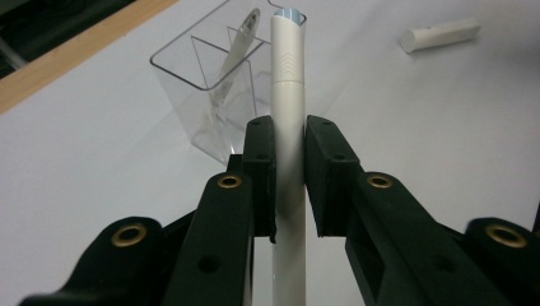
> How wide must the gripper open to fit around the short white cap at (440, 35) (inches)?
Approx. 0.9 inches.
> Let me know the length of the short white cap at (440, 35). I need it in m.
Approx. 0.095 meters.
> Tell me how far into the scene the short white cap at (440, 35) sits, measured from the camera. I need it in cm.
Approx. 32.3 centimeters.
